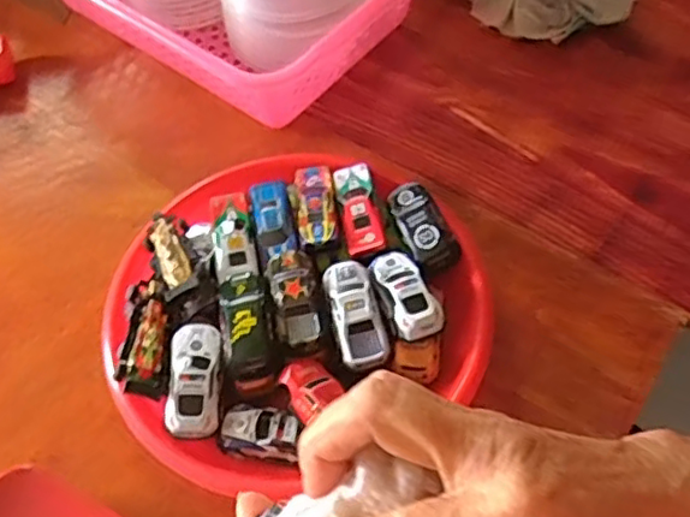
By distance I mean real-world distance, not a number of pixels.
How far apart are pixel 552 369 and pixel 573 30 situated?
0.293 metres

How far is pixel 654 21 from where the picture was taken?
1.911 ft

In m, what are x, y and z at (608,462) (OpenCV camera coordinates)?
(0.088, 0.068, 0.240)

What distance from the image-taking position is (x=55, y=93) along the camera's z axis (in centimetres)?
57.9

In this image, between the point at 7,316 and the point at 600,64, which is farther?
the point at 600,64

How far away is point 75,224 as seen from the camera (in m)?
0.503

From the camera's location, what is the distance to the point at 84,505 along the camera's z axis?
386mm

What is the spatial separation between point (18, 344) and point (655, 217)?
426 millimetres

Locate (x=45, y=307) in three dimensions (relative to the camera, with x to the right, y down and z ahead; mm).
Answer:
(-197, 32, 471)

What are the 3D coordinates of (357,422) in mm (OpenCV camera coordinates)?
(4, 52, 227)

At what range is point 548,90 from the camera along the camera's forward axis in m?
0.547

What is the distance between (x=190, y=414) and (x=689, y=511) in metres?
0.248

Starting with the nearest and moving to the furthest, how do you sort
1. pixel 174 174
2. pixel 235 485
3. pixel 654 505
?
pixel 654 505
pixel 235 485
pixel 174 174

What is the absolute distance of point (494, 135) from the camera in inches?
20.74

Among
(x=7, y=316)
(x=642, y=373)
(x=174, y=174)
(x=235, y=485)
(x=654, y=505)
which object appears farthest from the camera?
(x=174, y=174)

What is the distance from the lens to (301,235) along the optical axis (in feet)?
1.477

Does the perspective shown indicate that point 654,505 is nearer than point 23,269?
Yes

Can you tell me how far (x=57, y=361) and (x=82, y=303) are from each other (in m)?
0.041

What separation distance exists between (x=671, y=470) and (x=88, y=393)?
0.328m

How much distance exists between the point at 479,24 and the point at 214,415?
380 millimetres

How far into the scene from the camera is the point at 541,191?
49.9cm

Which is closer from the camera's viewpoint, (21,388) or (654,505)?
(654,505)

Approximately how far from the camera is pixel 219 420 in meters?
0.395
